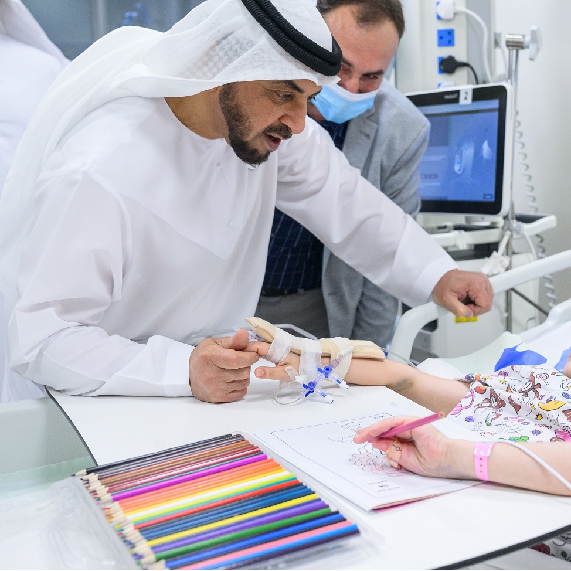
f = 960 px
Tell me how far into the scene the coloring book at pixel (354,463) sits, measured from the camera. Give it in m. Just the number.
0.93

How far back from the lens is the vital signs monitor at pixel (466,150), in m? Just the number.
2.04

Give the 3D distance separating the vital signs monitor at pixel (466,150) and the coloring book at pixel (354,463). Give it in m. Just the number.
1.21

